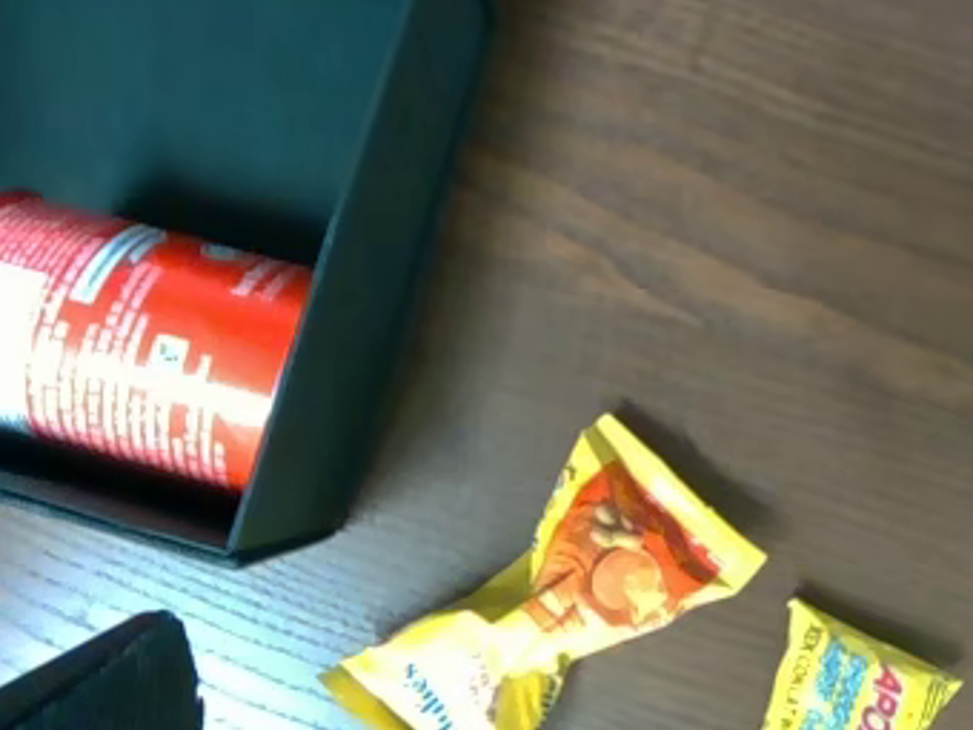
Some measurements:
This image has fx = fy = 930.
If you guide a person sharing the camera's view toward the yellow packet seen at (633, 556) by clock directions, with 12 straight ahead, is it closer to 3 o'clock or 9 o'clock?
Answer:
3 o'clock
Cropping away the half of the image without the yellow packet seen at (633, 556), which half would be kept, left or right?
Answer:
right
